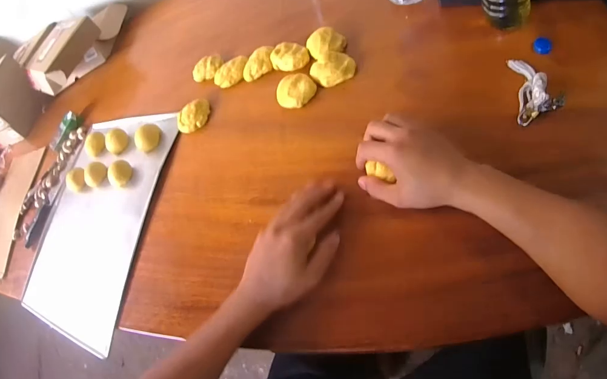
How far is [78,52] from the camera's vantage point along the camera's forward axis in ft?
2.739

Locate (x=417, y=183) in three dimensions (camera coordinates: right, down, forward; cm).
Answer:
(11.8, -0.5, 37.5)

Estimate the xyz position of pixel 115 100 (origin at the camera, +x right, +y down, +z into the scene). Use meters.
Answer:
(-0.470, -0.207, 0.826)

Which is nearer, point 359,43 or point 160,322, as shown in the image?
point 160,322

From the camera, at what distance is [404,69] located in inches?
19.84

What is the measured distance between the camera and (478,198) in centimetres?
34.8

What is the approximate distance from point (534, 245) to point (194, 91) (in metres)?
0.637

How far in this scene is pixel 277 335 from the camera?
40.8cm

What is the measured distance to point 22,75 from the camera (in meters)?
0.968

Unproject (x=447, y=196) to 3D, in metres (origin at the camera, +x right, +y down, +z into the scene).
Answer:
(0.147, 0.010, 0.365)

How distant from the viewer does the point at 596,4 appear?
0.427 meters

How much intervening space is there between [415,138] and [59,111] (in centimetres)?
107.0

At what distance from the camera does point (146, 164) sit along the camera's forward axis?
0.622 meters

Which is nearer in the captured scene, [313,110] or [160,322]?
[160,322]

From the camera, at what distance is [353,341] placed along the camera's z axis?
375 millimetres

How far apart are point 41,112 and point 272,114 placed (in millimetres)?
930

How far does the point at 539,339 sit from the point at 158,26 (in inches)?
43.71

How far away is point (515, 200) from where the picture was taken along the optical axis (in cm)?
33.3

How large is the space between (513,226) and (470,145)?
11.3 cm

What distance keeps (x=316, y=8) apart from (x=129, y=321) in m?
0.675
